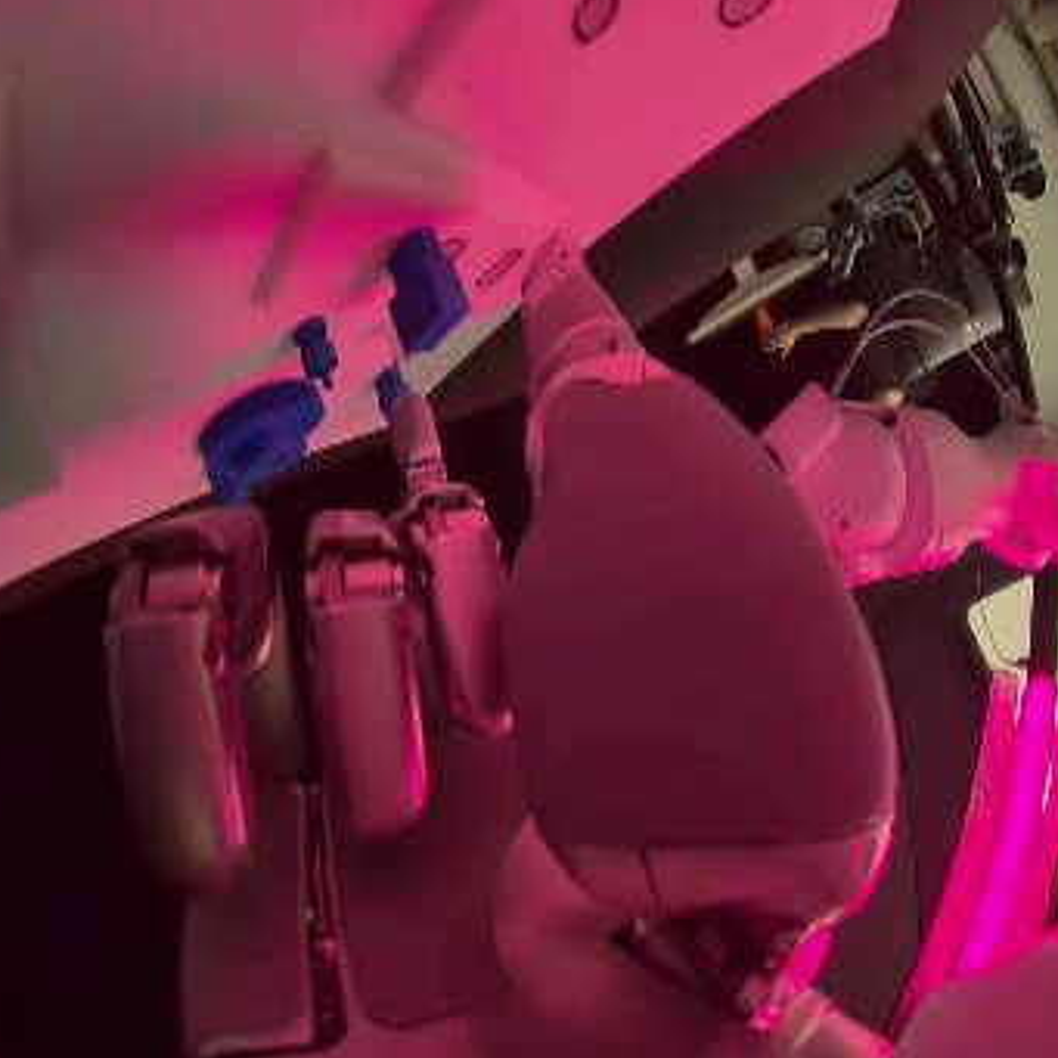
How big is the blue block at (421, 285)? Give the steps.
Actual size ≈ 3.2 cm
Edge pixels: (403, 237), (442, 341)
Size in pixels = √((442 - 403)² + (341 - 237)²) = 111 px
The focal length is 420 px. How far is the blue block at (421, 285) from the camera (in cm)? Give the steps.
Distance from the camera = focal length · actual size / size in pixels = 420 · 3.2 / 111 = 12.1 cm
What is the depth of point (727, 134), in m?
0.162
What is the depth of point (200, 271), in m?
0.083
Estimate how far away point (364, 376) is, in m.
0.218
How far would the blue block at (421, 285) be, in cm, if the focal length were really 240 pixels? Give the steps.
Distance from the camera = focal length · actual size / size in pixels = 240 · 3.2 / 111 = 6.9 cm
